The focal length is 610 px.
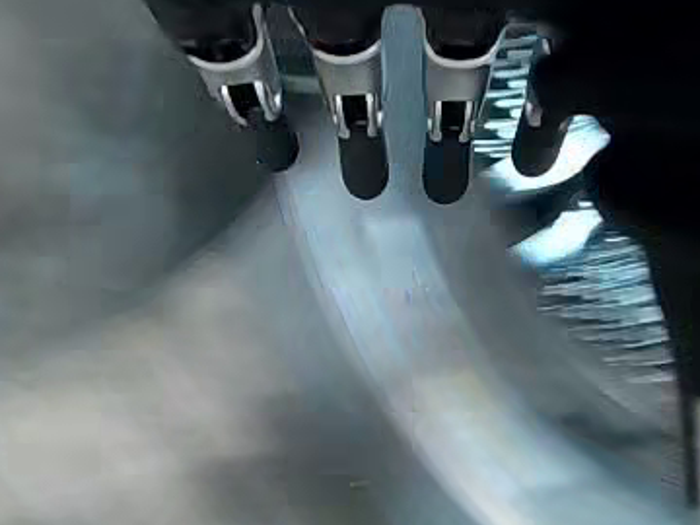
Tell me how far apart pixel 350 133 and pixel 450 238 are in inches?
5.80

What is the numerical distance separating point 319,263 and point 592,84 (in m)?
0.291

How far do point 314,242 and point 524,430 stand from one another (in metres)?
0.152

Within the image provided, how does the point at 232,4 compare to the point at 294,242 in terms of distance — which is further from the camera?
the point at 294,242

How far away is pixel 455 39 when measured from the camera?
0.409ft

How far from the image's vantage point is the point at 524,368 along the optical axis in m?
0.302

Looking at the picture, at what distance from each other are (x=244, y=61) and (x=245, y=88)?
13 millimetres

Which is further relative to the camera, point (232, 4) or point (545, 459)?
point (545, 459)

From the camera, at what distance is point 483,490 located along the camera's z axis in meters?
0.316

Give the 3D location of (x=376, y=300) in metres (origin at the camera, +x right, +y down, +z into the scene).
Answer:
(0.015, 0.021, 0.337)

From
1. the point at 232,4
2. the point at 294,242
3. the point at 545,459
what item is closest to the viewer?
the point at 232,4

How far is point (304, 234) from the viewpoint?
0.346m

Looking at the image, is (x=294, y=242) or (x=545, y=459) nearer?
(x=545, y=459)

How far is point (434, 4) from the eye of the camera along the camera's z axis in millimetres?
80

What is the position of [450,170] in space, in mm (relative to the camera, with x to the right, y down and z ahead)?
(30, -27, 179)

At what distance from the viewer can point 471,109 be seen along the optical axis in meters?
0.156

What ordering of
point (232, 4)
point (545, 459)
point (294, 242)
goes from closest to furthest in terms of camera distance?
point (232, 4) < point (545, 459) < point (294, 242)

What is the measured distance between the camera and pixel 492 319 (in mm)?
308

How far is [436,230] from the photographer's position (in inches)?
12.25

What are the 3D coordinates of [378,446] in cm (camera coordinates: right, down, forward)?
(1.8, 11.0, 35.7)

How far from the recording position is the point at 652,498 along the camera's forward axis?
257 mm

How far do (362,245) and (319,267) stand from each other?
0.032 metres

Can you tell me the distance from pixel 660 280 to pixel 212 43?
3.60 inches
